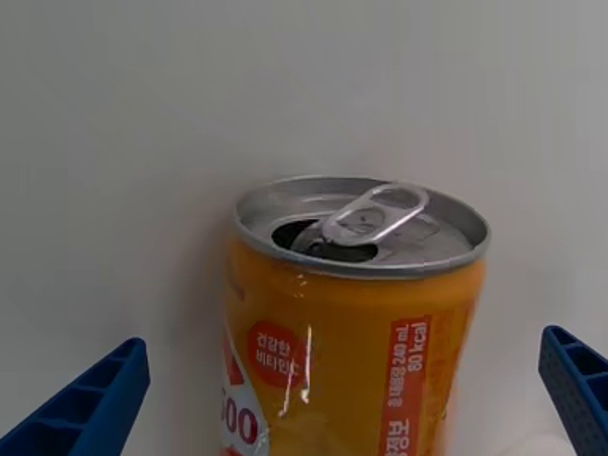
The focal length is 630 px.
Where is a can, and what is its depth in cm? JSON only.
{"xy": [343, 339], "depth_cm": 10.6}
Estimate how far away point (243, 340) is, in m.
0.12
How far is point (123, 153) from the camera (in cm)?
13.3
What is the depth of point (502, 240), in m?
0.18
